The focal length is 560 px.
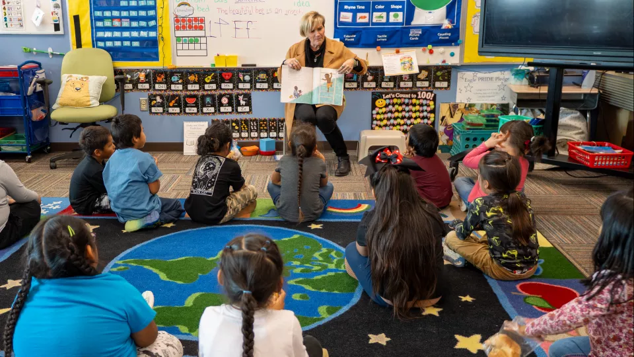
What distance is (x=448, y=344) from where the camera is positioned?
219 centimetres

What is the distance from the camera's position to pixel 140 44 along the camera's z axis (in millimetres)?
5113

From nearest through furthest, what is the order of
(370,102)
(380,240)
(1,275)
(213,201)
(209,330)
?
1. (209,330)
2. (380,240)
3. (1,275)
4. (213,201)
5. (370,102)

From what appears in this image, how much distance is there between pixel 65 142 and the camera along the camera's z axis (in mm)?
5387

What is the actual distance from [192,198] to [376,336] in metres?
1.58

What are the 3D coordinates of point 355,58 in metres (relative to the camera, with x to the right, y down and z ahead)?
(0.32, -1.00, 4.68)

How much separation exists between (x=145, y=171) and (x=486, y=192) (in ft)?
6.27

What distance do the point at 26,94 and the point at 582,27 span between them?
441 cm

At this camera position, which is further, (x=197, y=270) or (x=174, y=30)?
(x=174, y=30)

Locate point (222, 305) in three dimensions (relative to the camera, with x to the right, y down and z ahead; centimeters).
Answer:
(-27, 36, 160)

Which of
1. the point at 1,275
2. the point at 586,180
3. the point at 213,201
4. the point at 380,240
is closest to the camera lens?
the point at 380,240

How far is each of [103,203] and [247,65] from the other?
82.8 inches

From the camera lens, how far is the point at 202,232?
332cm

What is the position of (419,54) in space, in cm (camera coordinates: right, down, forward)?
(92, -112, 511)

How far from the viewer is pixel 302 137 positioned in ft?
10.9

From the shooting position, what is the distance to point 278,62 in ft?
16.8

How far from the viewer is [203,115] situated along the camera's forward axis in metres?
5.36

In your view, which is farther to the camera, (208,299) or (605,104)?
(605,104)

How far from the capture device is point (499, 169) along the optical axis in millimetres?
2506

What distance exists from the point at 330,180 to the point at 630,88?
2.54 meters

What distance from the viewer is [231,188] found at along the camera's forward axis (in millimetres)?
3836

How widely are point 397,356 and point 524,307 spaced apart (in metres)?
0.71

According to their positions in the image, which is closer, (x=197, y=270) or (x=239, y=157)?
(x=197, y=270)
